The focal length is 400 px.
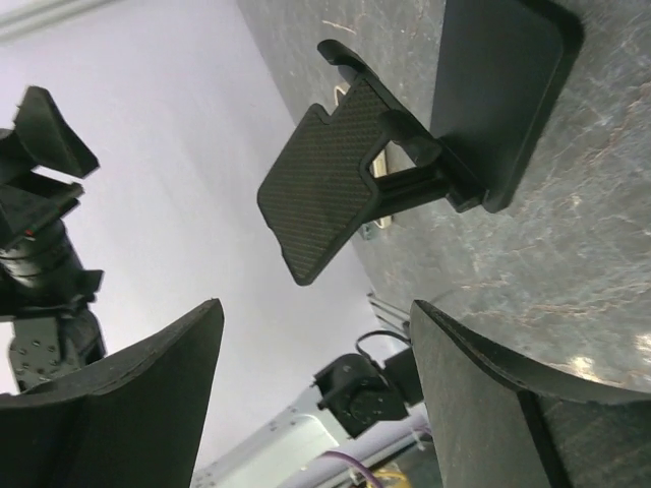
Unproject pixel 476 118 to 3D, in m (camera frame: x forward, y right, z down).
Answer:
(0.207, 0.080, -0.066)

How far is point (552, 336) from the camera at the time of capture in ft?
0.80

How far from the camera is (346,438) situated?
44.2cm

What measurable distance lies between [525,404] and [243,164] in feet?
2.46

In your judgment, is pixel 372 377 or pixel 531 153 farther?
pixel 372 377

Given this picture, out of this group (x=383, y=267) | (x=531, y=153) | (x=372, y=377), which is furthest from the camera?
(x=383, y=267)

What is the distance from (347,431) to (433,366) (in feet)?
1.20

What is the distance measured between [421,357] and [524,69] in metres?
0.12

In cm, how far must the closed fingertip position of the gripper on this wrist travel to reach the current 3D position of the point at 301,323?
64.8

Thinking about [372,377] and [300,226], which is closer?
[300,226]

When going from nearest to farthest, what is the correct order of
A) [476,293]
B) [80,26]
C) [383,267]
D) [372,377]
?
[476,293] → [372,377] → [383,267] → [80,26]

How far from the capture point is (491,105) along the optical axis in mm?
191

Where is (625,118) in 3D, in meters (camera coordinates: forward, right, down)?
(0.139, 0.107, -0.045)

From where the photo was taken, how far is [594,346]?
212 mm

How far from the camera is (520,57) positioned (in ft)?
0.53

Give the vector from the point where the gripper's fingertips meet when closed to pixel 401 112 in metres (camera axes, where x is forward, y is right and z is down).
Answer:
(0.006, 0.032, -0.073)

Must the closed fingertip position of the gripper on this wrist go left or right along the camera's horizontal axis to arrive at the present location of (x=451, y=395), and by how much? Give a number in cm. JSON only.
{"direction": "right", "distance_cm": 3.5}

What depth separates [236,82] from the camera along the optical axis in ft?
2.51

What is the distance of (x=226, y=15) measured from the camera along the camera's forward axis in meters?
0.76

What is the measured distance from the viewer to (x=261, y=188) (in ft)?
0.73

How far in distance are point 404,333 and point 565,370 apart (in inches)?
15.18

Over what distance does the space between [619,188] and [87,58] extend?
0.86 metres

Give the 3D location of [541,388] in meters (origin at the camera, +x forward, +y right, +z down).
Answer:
(0.062, 0.035, 0.023)

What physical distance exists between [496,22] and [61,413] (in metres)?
0.19

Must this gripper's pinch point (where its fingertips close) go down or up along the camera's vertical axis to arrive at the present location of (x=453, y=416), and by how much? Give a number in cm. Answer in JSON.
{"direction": "down", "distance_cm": 2.3}

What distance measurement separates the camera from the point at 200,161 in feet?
2.48
